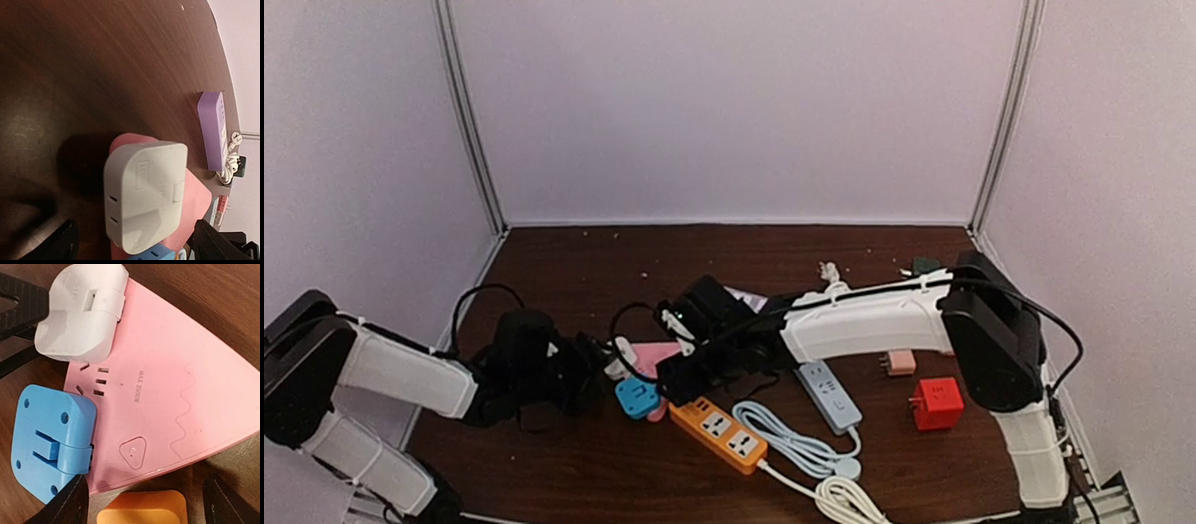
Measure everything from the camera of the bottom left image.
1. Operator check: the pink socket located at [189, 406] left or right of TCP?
Right
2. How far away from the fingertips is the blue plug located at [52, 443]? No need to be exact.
Approx. 5 cm
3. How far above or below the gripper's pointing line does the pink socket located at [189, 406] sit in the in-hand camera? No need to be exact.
Up 4 cm
